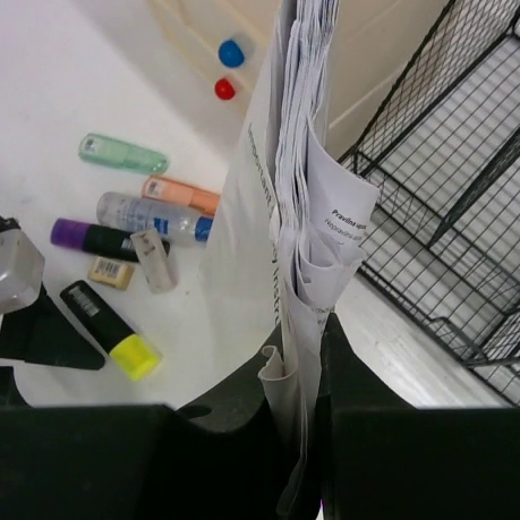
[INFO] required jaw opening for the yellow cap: 37 mm
